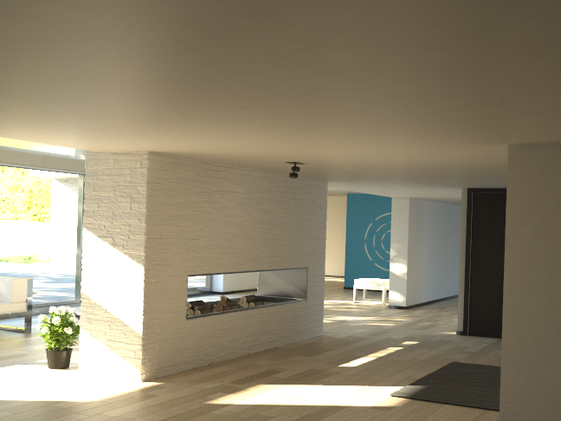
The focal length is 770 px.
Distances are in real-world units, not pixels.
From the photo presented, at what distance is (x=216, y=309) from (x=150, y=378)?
167cm

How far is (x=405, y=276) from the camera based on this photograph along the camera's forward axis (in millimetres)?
13392

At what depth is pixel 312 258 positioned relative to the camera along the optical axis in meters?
9.40

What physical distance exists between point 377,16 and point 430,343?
7586mm

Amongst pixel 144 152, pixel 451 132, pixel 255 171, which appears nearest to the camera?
pixel 451 132

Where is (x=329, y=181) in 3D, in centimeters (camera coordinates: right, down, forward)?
(62, -36, 972)

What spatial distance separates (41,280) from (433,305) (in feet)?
23.7

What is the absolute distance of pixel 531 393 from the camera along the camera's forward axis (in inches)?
201

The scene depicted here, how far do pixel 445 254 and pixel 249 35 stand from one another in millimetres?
13557

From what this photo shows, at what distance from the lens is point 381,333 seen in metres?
10.2

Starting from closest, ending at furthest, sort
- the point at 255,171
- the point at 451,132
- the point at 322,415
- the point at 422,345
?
the point at 451,132 → the point at 322,415 → the point at 255,171 → the point at 422,345

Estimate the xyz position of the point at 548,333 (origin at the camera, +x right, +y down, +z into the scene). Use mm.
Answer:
(1760, 812, 5064)

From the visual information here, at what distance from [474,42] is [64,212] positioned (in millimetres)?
9638

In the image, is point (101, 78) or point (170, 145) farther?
point (170, 145)

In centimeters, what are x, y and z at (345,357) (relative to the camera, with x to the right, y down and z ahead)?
(69, 155, 809)

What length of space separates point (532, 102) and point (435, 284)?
11701 millimetres

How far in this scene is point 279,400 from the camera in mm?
5928

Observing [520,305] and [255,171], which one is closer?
[520,305]

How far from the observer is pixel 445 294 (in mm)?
15603

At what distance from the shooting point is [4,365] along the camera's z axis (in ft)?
22.9

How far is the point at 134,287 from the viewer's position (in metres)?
6.49

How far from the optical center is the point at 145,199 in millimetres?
6470

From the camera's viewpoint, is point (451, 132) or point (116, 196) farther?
point (116, 196)
